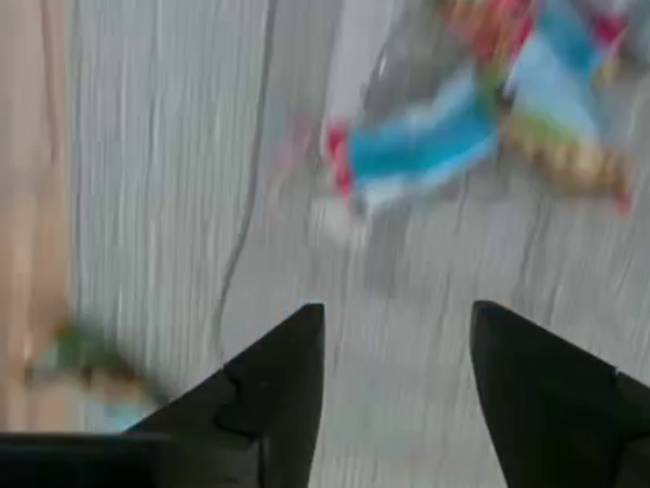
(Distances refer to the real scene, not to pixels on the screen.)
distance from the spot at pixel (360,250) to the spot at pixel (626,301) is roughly 12.9 centimeters
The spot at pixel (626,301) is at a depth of 25.1 centimeters.
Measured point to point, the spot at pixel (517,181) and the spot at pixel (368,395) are 12.9 centimeters apart.
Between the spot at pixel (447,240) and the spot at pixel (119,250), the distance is 16.3 centimeters.
